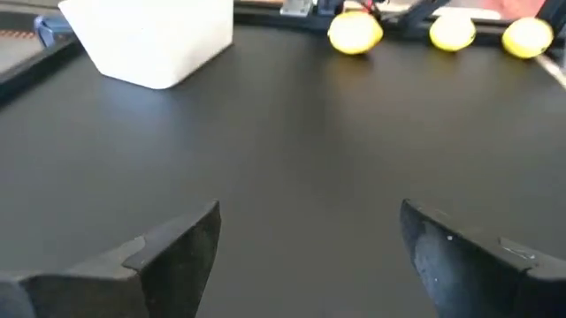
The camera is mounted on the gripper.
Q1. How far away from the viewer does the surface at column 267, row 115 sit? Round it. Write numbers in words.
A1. Thirteen inches.

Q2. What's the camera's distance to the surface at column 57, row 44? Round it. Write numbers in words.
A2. Sixteen inches.

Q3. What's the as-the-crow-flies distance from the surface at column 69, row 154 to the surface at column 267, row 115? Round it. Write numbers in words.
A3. Eight inches.

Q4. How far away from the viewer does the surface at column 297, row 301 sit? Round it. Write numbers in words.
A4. Seven inches.

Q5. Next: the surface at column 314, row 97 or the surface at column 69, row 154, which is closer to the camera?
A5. The surface at column 69, row 154.

